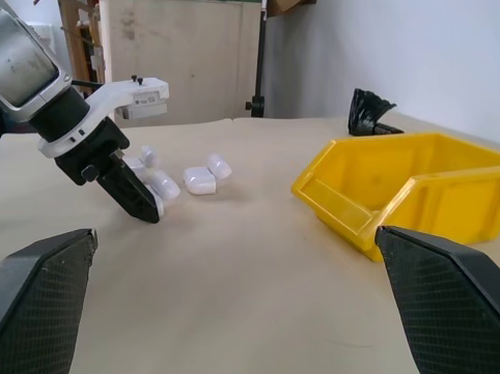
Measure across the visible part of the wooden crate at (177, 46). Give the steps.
True size ≈ 39.7 cm
Edge pixels: (102, 46), (257, 46)
Apparent size = 257 - 102 = 155 px
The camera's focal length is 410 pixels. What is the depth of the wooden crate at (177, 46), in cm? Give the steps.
Depth = focal length × true size / apparent size = 410 × 39.7 / 155 = 105.0 cm
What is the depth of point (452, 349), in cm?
7.2
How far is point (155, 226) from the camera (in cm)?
39.5
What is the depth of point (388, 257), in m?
0.10
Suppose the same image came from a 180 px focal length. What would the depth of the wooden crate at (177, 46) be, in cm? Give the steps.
Depth = focal length × true size / apparent size = 180 × 39.7 / 155 = 46.1 cm
